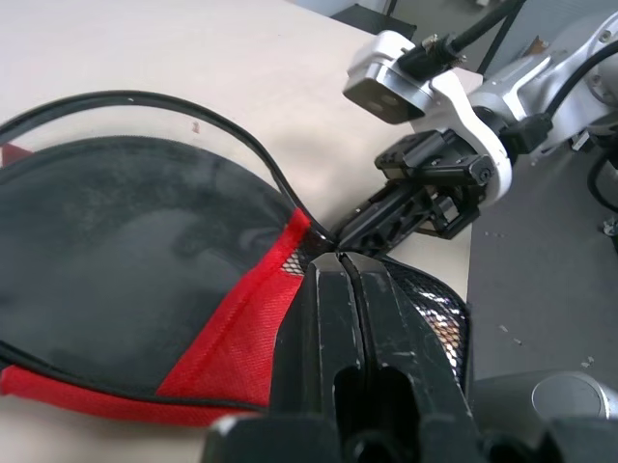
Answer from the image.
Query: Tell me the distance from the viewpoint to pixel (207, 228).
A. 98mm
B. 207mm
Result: B. 207mm
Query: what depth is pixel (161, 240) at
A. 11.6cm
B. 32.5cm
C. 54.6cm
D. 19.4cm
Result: D. 19.4cm
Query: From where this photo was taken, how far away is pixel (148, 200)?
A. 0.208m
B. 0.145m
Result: A. 0.208m
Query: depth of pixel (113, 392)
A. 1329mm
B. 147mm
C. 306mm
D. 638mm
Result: B. 147mm
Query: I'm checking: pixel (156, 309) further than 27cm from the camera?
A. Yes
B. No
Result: B. No
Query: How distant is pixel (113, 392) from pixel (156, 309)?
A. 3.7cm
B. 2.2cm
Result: A. 3.7cm
